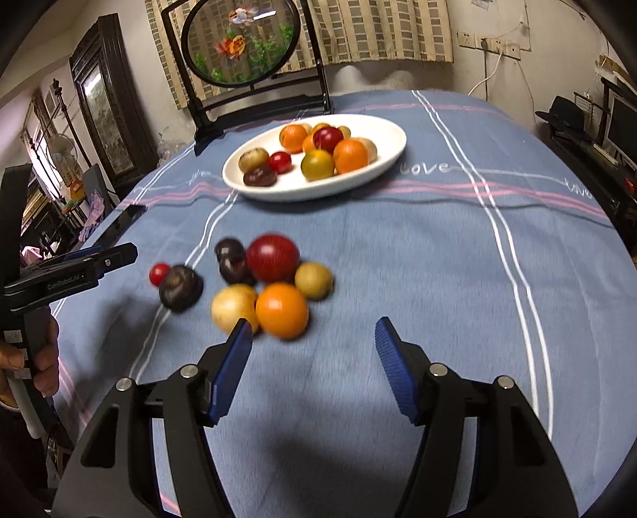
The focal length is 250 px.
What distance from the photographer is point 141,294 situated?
22.8 centimetres

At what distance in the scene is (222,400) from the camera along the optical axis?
0.070 meters

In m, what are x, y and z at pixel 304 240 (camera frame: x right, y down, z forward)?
(-0.010, -0.019, 0.227)

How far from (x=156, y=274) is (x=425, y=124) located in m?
0.452

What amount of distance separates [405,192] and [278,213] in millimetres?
139

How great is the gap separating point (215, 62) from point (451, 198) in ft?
1.975

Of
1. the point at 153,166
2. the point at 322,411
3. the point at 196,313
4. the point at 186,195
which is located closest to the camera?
the point at 322,411

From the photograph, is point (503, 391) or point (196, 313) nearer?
point (503, 391)

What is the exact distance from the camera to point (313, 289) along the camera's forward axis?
168 mm

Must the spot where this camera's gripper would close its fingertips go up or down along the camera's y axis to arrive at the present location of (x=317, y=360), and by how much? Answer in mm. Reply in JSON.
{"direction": "down", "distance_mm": 27}

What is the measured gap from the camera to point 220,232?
264mm

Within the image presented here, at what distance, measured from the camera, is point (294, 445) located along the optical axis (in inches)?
4.38

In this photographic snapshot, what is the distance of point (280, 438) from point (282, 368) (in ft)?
0.154

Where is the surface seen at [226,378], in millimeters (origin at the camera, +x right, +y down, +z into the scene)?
(-32, 42, 77)

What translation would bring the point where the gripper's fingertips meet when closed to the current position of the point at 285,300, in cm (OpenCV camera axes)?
(-1.9, -1.2, 2.0)

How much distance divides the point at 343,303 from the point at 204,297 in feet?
0.410

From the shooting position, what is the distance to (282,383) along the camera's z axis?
14.0cm

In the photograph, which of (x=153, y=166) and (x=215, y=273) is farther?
(x=153, y=166)

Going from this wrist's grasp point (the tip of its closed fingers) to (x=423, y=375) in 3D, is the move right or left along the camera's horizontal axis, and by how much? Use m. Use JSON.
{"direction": "right", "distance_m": 0.037}

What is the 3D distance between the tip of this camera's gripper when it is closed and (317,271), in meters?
0.050

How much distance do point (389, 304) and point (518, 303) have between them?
0.102 m

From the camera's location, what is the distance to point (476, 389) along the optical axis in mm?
64

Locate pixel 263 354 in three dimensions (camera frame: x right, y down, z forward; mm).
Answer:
(-35, 65, 157)

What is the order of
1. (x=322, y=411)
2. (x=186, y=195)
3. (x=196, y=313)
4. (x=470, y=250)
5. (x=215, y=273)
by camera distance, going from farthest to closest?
1. (x=186, y=195)
2. (x=215, y=273)
3. (x=196, y=313)
4. (x=470, y=250)
5. (x=322, y=411)

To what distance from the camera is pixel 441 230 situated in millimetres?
194

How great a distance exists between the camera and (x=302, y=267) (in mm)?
177

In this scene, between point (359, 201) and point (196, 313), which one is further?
point (359, 201)
